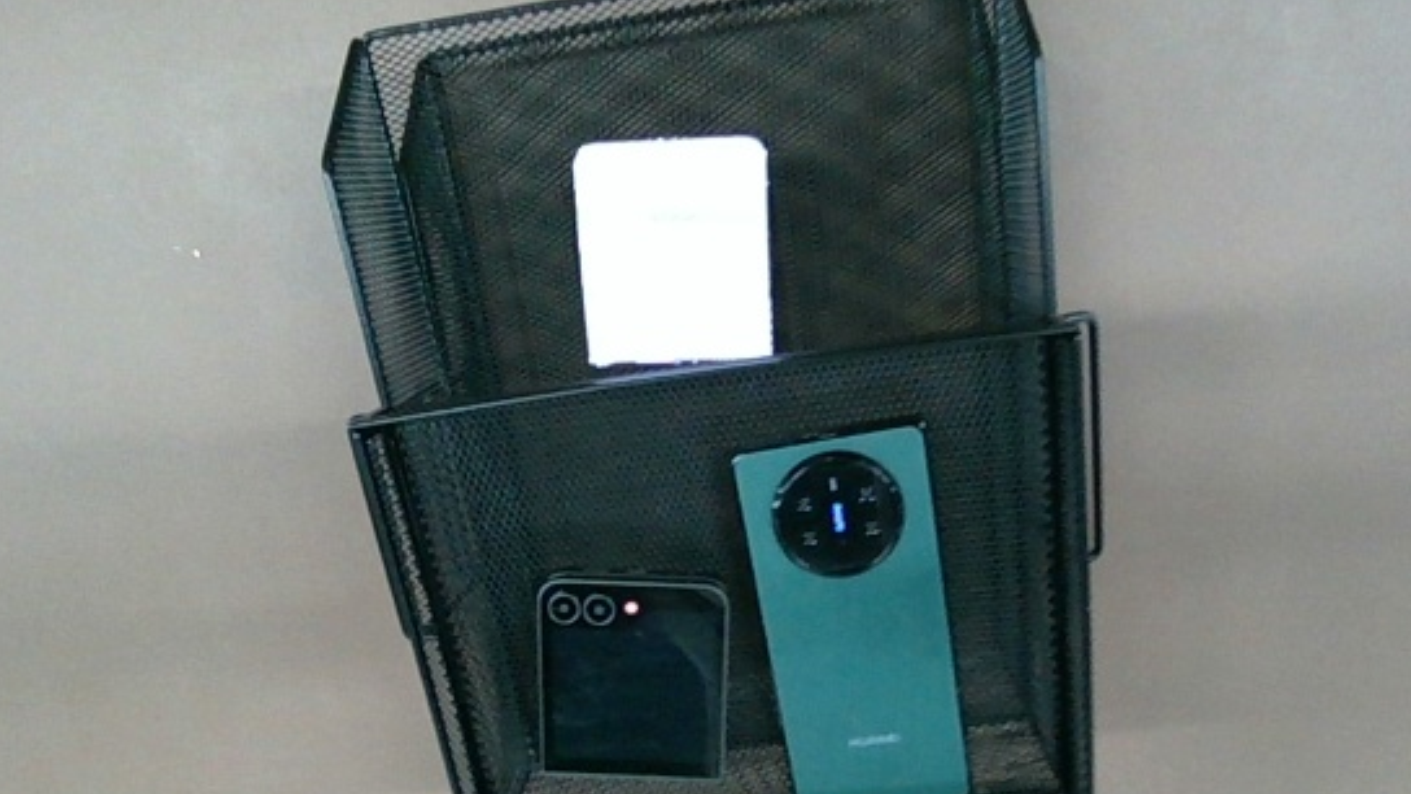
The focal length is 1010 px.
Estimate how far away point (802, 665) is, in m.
0.382
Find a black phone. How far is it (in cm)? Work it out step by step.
Position in the image: (631, 649)
Edges: (540, 677), (724, 677)
Span in pixels = 724 - 540 = 184 px
Physical span ~ 7.9 cm
Depth = focal length * physical span / span in pixels = 1010 * 7.9 / 184 = 43.4 cm
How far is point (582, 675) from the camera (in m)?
0.427
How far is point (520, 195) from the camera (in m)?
0.461
